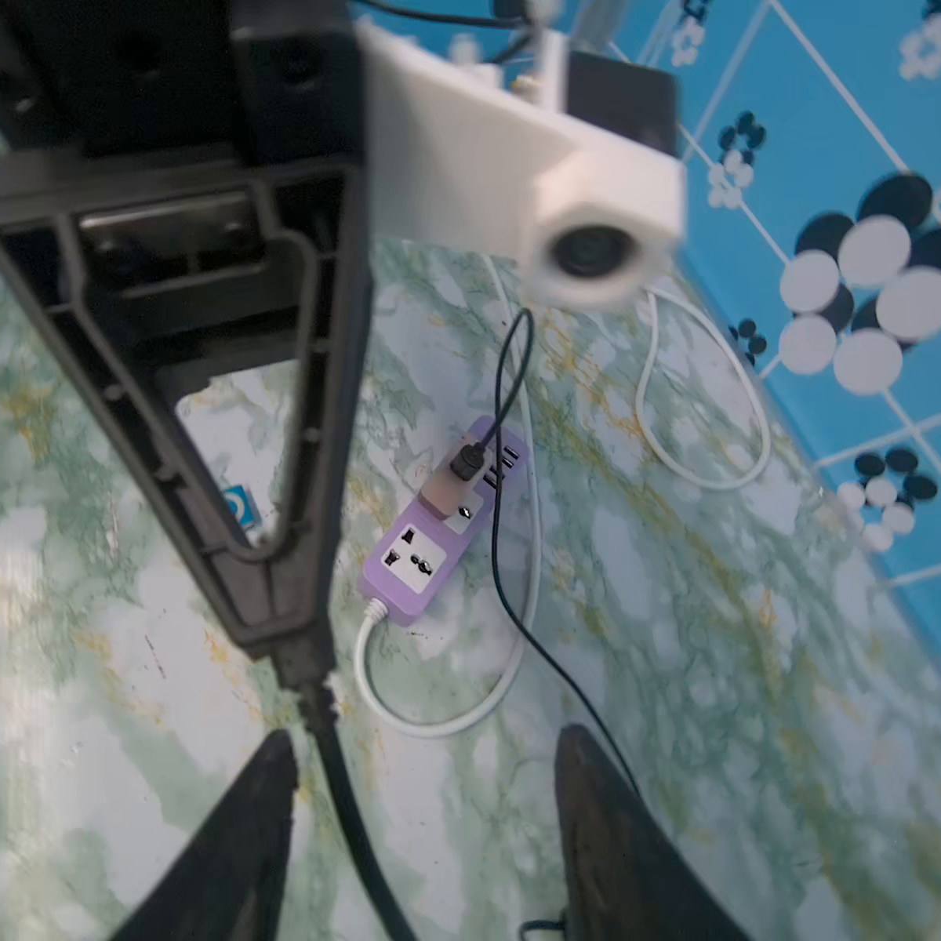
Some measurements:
Distance the end effector must still advance to come level with the lilac power strip at (411, 563)?
Answer: The lilac power strip at (411, 563): 22.5cm.
